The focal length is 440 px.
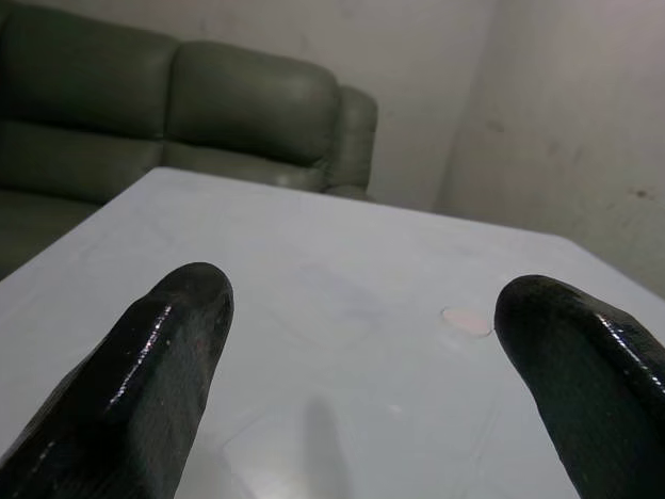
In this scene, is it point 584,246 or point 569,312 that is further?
point 584,246

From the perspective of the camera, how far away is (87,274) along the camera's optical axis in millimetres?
363

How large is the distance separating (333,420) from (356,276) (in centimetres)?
22.7

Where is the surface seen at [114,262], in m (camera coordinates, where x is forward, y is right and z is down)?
(0.392, -0.197, 0.012)

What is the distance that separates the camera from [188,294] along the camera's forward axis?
0.08 meters

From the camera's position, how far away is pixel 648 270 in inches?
32.40

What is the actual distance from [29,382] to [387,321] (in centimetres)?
27.0

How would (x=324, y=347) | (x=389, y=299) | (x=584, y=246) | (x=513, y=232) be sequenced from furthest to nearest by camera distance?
1. (x=584, y=246)
2. (x=513, y=232)
3. (x=389, y=299)
4. (x=324, y=347)

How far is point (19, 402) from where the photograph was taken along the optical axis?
0.23 meters

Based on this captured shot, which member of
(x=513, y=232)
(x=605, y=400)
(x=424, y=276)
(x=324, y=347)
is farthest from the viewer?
(x=513, y=232)

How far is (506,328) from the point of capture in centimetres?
9.8

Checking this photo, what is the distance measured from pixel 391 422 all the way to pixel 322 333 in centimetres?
10.2

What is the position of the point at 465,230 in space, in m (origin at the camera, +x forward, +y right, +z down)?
(0.788, 0.243, -0.035)

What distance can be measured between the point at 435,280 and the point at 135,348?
476mm

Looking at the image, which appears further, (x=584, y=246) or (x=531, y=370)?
(x=584, y=246)

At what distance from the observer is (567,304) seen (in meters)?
0.08

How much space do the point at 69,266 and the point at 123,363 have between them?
14.30 inches

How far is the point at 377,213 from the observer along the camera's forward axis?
2.673ft

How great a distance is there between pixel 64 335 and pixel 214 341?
25.0 cm

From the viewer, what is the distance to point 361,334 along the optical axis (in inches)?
14.43

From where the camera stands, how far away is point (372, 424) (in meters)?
0.27

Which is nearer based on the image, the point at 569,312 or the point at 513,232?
the point at 569,312

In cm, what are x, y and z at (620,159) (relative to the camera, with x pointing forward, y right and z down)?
(91.3, 61.8, -19.3)
